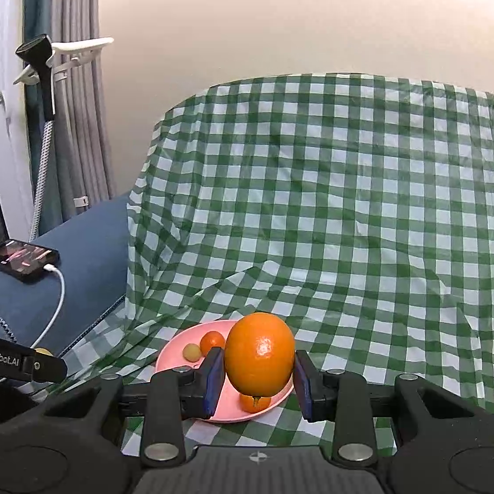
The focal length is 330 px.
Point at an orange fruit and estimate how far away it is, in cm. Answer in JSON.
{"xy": [259, 352], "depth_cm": 13.4}
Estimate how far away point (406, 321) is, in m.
0.549
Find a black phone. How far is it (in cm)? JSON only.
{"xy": [19, 259], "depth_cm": 41.2}
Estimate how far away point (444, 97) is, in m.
0.619
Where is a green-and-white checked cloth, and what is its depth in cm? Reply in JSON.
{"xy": [428, 229], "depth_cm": 63.2}
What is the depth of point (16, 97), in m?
0.777
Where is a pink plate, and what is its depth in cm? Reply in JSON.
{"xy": [227, 412], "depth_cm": 39.8}
